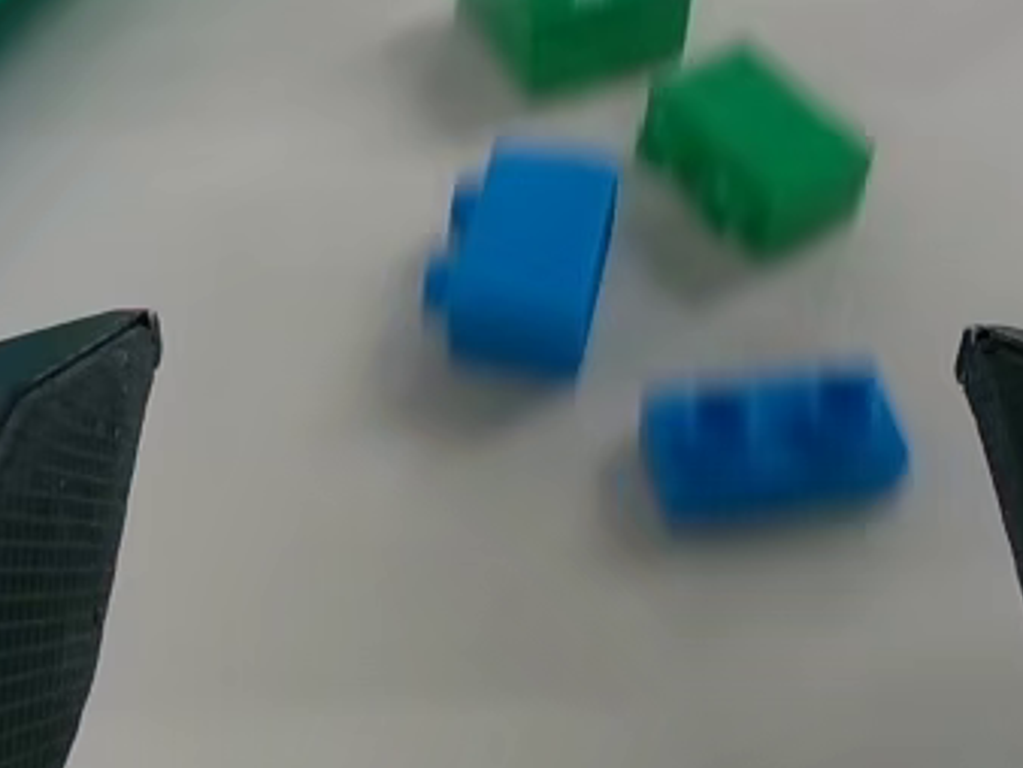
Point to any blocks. (525, 255)
